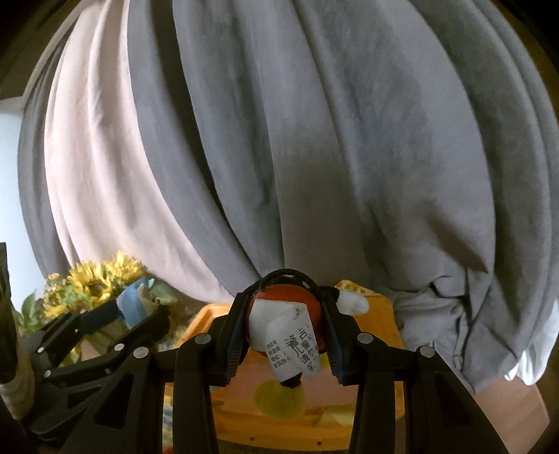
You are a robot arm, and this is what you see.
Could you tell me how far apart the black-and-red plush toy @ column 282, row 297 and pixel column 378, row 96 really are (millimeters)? 254 mm
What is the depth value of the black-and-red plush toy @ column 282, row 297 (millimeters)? 100 mm
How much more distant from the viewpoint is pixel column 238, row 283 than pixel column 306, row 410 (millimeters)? 217 mm
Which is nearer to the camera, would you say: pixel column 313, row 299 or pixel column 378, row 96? pixel column 313, row 299
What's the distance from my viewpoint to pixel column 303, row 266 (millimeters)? 316 mm
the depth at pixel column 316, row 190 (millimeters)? 261 mm
